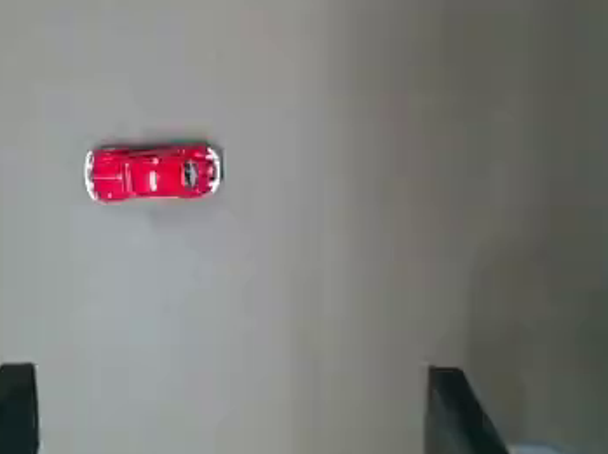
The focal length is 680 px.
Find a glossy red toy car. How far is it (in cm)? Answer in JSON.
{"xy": [182, 171], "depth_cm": 57.8}
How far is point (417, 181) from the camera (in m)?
0.61
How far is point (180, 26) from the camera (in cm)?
59.0
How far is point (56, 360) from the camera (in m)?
0.63
